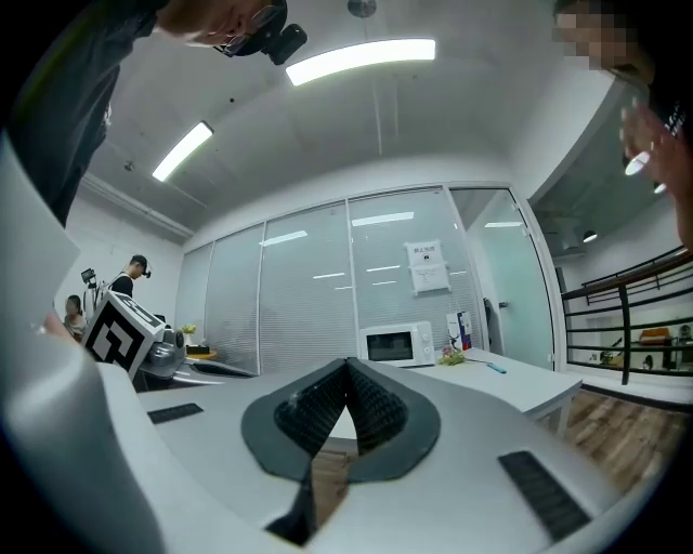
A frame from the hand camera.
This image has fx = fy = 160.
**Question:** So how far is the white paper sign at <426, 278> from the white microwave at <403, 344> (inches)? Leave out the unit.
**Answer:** 27.2

